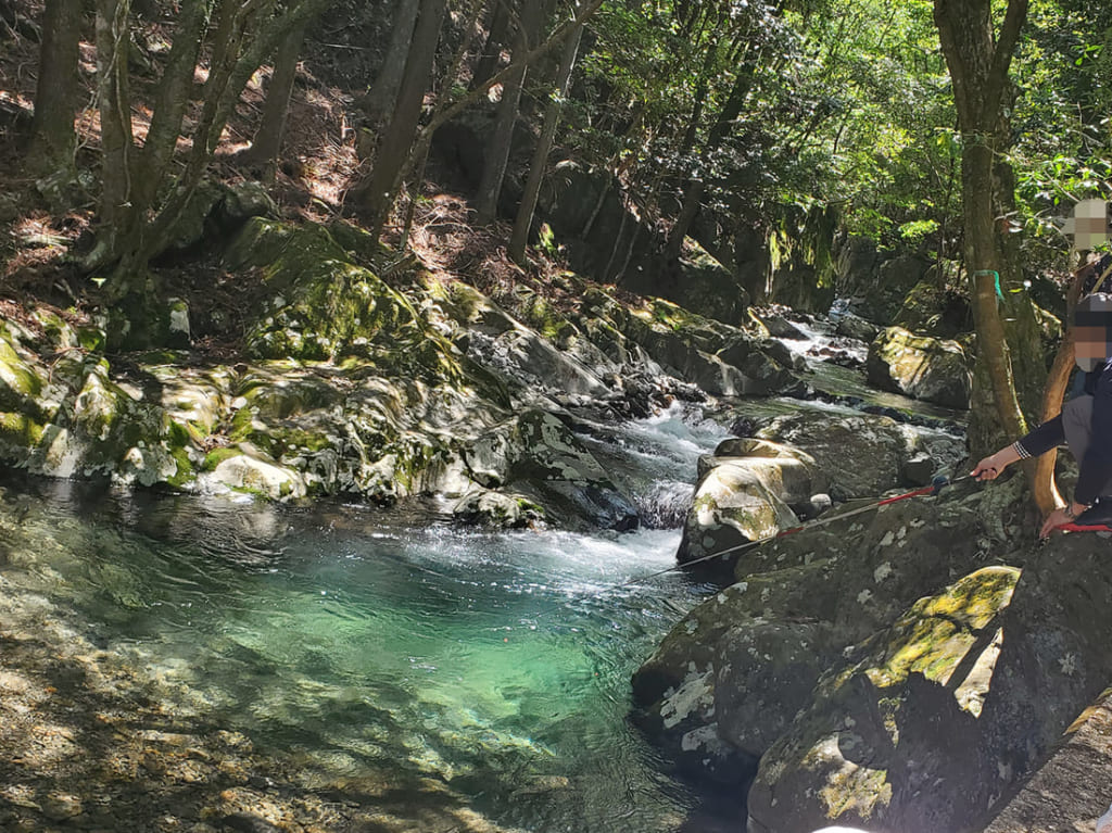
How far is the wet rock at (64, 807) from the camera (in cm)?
330.7
